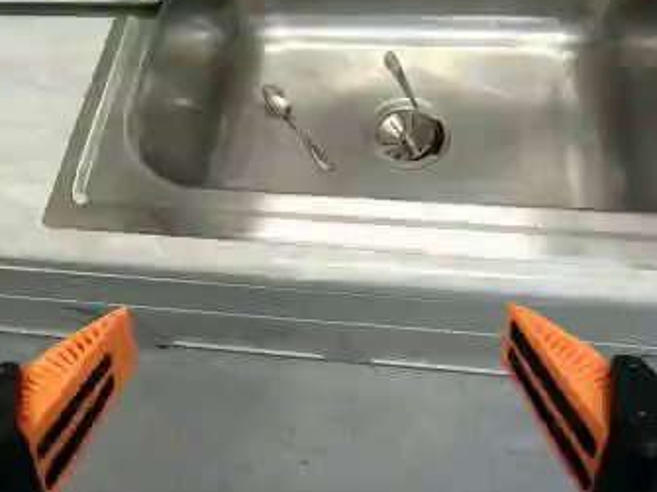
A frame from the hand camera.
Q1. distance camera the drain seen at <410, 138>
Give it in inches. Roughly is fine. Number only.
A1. 25

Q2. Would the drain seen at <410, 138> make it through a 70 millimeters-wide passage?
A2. No.

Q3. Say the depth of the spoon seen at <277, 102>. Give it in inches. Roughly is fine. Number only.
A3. 26

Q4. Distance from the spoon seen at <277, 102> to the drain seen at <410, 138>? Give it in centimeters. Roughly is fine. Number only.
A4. 19

